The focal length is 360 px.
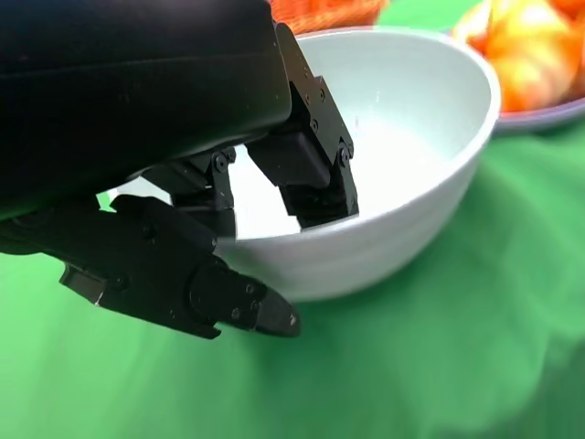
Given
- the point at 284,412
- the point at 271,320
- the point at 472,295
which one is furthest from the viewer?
the point at 472,295

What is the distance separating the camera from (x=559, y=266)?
196mm

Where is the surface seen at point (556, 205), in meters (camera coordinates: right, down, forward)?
(0.165, -0.009, 0.225)

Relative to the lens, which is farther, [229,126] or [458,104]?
[458,104]

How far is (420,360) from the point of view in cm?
17.7

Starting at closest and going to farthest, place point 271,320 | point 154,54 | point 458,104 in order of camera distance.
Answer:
point 154,54 → point 271,320 → point 458,104

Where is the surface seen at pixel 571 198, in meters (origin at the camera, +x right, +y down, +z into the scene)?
(0.176, -0.014, 0.227)

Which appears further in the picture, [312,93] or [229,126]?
[312,93]

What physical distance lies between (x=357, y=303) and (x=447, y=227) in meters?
0.080

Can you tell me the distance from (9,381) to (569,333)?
313 mm

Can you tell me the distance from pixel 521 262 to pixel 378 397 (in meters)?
0.113

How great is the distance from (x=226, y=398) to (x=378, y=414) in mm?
77

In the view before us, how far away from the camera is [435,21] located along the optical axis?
19.28 inches

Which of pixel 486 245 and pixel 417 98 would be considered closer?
pixel 486 245

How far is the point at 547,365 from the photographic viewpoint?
0.164 metres

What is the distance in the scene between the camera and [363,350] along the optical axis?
0.612ft

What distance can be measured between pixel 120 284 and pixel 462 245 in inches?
7.67

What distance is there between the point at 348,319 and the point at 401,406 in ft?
0.168

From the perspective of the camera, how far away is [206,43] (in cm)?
8.5

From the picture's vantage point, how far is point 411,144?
263 mm

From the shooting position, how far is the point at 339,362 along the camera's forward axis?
0.185m

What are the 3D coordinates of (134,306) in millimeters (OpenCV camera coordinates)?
(-45, 24, 97)

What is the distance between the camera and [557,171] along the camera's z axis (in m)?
0.246
